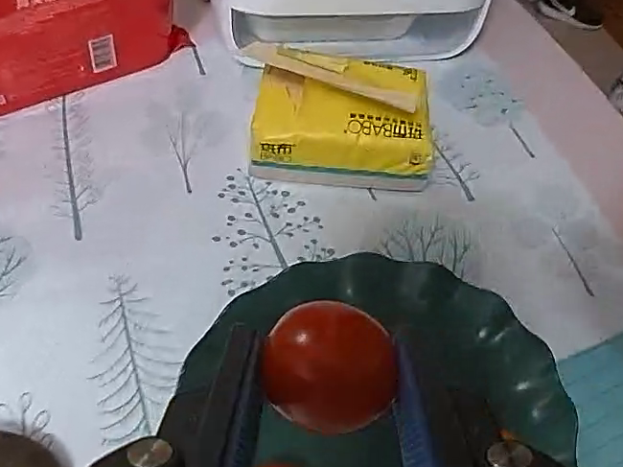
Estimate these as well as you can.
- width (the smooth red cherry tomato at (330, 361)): 2.5 cm.
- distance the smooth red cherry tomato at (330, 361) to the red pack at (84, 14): 41.2 cm.
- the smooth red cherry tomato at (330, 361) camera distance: 10.5 cm.
